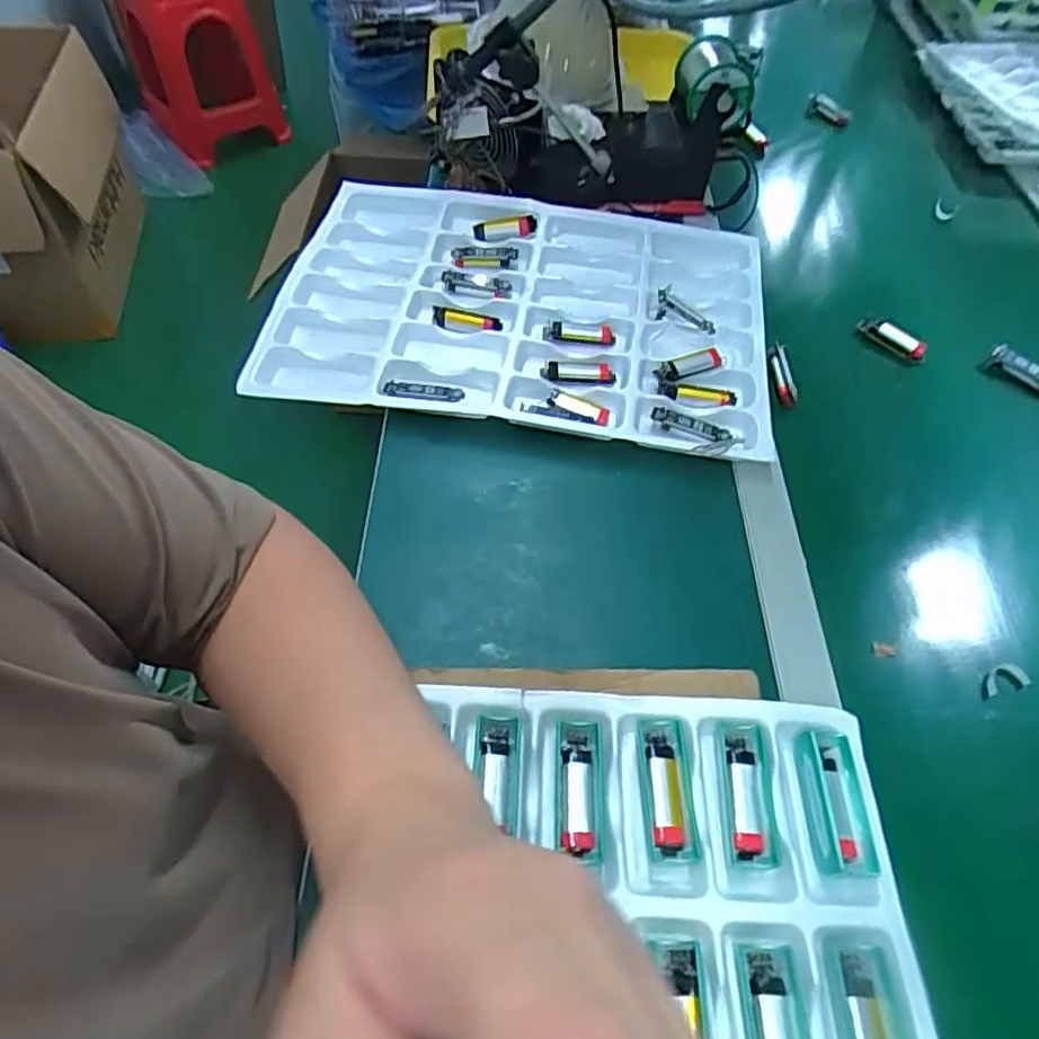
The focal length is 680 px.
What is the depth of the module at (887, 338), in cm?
68.7
